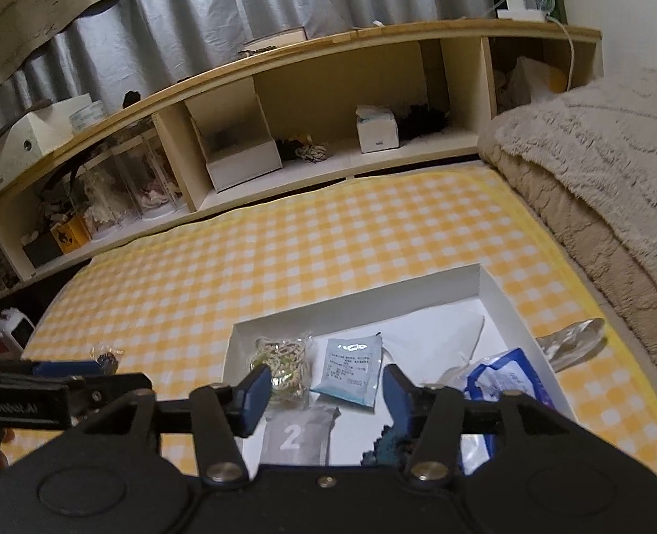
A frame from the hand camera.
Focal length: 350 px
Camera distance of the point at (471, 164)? 0.70 m
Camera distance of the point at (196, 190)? 0.76 m
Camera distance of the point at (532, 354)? 0.29 m
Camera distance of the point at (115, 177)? 0.81 m
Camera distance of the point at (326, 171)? 0.74 m
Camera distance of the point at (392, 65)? 0.81 m
